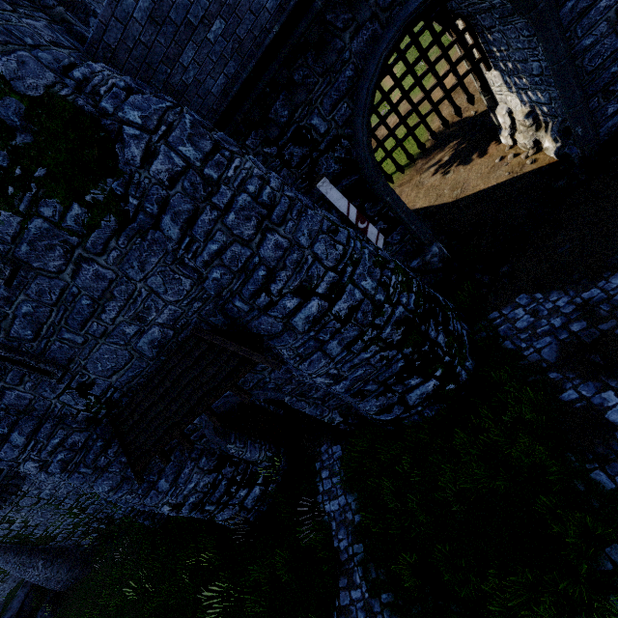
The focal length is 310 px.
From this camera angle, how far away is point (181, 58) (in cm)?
639

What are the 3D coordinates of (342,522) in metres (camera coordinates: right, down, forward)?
(0.98, 6.29, 9.09)

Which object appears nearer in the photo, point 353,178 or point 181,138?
point 181,138

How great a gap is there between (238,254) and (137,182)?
6.56 feet

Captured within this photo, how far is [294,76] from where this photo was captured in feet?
23.7

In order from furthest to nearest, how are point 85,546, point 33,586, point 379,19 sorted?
point 33,586, point 85,546, point 379,19

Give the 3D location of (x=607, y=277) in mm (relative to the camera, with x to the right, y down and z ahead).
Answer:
(7095, -745, 7336)

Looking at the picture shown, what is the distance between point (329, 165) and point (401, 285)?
393cm

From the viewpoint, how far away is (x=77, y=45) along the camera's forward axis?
238 inches

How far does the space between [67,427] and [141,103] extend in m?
8.62

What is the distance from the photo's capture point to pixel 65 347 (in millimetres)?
7102

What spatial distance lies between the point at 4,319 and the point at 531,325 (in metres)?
12.2

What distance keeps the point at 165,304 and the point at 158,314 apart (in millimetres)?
329

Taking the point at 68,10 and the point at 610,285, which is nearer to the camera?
the point at 610,285

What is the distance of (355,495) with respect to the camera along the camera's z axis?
9.20m

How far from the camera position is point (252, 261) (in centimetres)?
598

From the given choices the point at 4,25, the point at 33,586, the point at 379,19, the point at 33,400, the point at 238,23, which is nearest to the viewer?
the point at 4,25

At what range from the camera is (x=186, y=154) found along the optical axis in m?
5.10

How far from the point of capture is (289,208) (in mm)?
6164

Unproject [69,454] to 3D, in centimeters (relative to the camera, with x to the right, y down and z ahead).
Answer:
(-682, 413, 878)

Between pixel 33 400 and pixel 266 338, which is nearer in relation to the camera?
pixel 266 338

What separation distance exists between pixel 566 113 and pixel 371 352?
8.61 meters

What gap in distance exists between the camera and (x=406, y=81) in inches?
1029
